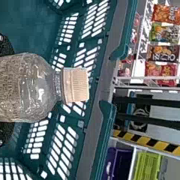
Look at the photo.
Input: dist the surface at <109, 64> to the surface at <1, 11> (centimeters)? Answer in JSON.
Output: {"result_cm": 28.3}
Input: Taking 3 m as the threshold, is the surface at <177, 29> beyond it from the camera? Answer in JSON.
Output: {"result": false}
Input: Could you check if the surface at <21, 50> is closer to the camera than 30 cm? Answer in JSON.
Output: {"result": false}
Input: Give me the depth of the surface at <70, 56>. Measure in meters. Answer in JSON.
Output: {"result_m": 0.380}
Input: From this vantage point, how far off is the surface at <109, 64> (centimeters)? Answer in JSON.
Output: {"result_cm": 29.9}
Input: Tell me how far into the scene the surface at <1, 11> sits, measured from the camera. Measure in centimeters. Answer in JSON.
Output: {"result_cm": 35.8}
